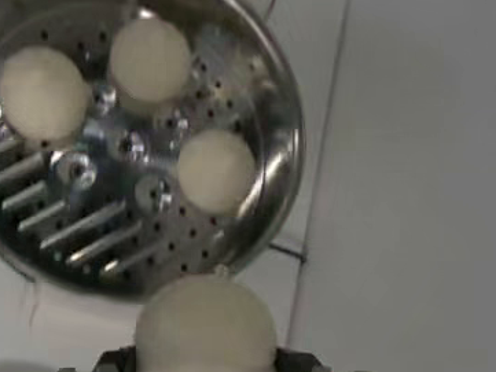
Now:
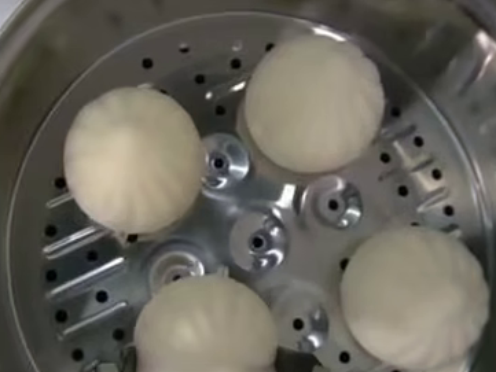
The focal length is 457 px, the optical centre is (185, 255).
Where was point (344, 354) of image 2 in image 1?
[181, 209]
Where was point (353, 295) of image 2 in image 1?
[183, 171]
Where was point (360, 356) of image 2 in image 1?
[192, 210]
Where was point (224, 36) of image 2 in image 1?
[93, 18]
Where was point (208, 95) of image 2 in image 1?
[87, 56]
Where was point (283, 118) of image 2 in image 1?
[133, 67]
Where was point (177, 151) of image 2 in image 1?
[70, 85]
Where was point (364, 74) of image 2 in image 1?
[177, 41]
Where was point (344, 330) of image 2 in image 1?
[180, 195]
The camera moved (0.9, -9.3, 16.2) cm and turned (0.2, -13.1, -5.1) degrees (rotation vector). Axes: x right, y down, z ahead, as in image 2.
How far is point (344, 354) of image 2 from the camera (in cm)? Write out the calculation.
Match in image 1: (181, 209)
Lens distortion: small
Without the rotation = (181, 209) rotated by (-0.2, 13.1, 5.1) degrees = (291, 214)
Shift in y = 214 - 354 = -140 px
Pixels from centre = 214 - 255 = -41 px
Depth = (focal length · move down - pixels from centre · move ahead) / shift = (457 · (-9.3) - (-41) · 16.2) / (-140) = (-4250.1 - (-664.2)) / (-140) = -3585.9 / (-140) = 25.6 cm
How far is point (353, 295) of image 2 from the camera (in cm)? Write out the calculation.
Match in image 1: (183, 171)
Lens distortion: small
Without the rotation = (183, 171) rotated by (-0.2, 13.1, 5.1) degrees = (297, 175)
Shift in y = 175 - 295 = -120 px
Pixels from centre = 175 - 255 = -80 px
Depth = (focal length · move down - pixels from centre · move ahead) / shift = (457 · (-9.3) - (-80) · 16.2) / (-120) = (-4250.1 - (-1296)) / (-120) = -2954.1 / (-120) = 24.6 cm
